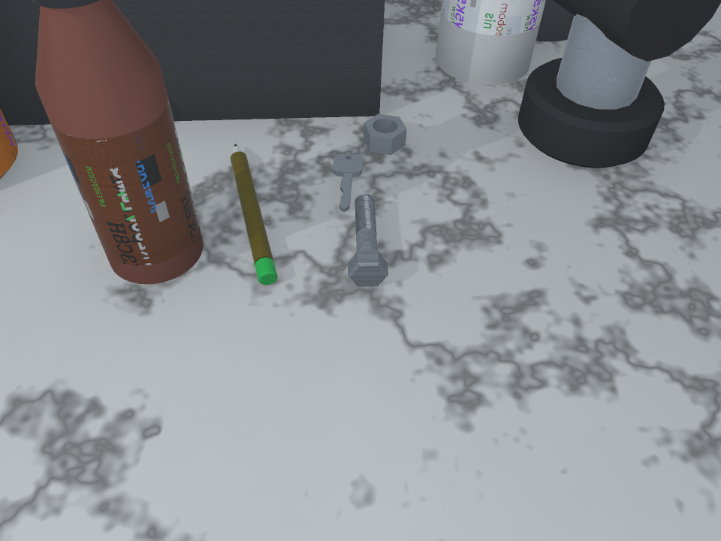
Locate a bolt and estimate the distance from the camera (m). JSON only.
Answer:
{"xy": [367, 254], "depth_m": 0.324}

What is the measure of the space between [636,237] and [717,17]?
1.075 ft

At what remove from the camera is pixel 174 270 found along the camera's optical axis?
1.088ft

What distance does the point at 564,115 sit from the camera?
388 millimetres

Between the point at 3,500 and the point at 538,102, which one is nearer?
the point at 3,500

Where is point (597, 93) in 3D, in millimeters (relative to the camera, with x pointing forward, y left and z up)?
(384, -148, 111)

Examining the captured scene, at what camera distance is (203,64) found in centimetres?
40.4

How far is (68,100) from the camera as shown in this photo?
0.819 feet

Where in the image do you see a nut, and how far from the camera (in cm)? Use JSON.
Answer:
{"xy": [387, 140], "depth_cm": 40.4}

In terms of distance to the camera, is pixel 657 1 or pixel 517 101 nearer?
pixel 657 1

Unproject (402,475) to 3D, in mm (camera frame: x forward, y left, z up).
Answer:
(263, -18, -88)

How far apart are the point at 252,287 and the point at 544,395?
0.160 m

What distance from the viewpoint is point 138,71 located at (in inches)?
10.11

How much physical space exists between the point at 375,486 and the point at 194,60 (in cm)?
29.3

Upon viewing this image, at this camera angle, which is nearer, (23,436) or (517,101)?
(23,436)

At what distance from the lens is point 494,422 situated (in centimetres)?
28.1

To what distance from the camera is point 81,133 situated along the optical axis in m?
0.260

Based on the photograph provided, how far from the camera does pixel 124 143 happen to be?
0.877 ft

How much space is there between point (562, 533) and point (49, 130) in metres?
0.401
